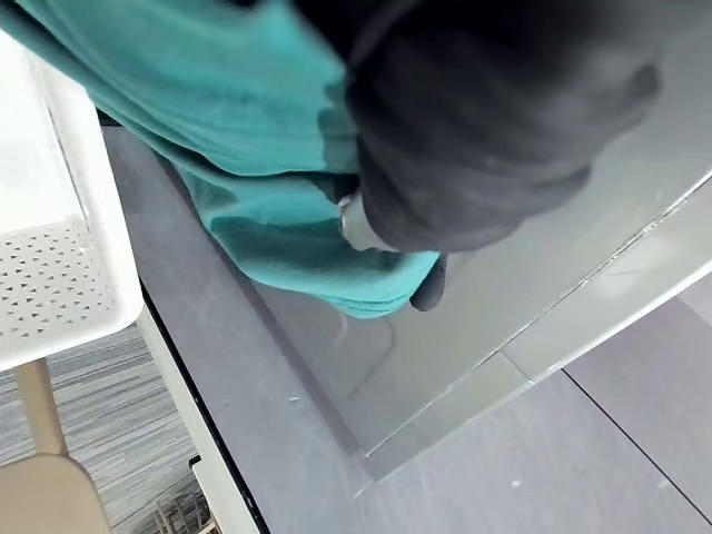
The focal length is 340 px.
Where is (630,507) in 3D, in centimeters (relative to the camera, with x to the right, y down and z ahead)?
(38.7, 33.4, 48.5)

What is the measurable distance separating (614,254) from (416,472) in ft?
1.061

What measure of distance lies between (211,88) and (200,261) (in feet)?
1.282

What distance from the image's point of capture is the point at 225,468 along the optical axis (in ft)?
1.009

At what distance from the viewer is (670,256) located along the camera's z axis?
0.496 feet

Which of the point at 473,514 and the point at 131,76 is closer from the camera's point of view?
the point at 131,76

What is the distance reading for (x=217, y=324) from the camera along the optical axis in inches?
15.19

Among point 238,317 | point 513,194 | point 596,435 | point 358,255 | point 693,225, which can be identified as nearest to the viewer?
point 513,194

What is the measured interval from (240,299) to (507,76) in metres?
0.407

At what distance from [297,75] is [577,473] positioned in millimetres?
625

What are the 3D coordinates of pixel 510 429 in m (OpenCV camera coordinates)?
(0.208, 0.217, 0.483)

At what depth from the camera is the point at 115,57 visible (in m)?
0.076

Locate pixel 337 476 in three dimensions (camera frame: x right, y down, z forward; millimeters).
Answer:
(-27, 200, 341)

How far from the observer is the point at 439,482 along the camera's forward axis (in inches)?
15.21

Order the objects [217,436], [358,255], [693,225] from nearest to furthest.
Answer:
[358,255]
[693,225]
[217,436]

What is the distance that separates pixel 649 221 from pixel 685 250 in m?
0.019

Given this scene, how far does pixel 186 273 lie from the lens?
408mm

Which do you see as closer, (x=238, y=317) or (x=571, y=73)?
(x=571, y=73)

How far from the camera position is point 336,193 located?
9.0 cm

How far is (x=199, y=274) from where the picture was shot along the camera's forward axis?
41.4 cm

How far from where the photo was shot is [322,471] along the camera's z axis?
337 millimetres

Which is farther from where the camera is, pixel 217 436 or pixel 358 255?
pixel 217 436

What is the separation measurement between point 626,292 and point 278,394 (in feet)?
1.058
